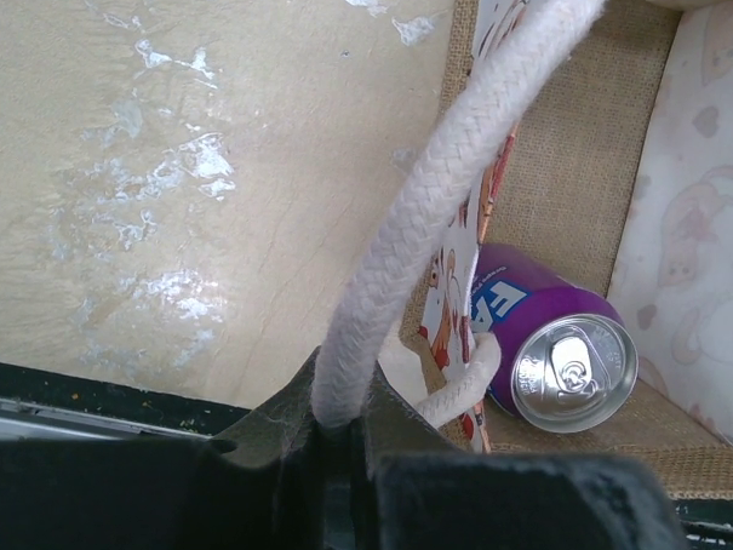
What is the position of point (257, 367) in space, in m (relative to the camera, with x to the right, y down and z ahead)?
(-0.070, 0.060, 0.303)

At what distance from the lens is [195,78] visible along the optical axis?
0.255 metres

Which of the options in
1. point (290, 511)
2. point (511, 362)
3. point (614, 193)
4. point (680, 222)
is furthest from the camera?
point (614, 193)

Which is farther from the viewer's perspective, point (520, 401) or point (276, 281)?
point (276, 281)

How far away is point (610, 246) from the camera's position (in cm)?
29.4

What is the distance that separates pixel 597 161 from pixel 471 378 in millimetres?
202

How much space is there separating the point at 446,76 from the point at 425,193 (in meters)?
0.222

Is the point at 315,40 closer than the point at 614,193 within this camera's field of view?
Yes

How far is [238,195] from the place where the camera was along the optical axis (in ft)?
0.896

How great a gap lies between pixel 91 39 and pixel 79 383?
20.4 cm

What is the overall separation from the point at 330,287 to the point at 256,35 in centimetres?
14.7

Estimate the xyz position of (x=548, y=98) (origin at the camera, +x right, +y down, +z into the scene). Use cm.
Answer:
(10.4, -10.1, 26.8)

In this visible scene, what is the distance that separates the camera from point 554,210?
287 mm

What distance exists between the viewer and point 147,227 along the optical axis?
0.274 meters

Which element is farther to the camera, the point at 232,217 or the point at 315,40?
the point at 232,217

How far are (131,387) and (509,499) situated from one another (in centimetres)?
32.1

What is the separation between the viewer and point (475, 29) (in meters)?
0.257

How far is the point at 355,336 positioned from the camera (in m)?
0.077

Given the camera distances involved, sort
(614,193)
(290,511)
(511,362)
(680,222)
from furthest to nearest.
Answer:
1. (614,193)
2. (680,222)
3. (511,362)
4. (290,511)

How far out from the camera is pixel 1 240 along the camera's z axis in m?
0.270

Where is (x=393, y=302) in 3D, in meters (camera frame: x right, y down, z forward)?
(0.004, 0.004, 0.074)

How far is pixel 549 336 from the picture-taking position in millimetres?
183

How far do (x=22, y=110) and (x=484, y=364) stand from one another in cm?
27.2
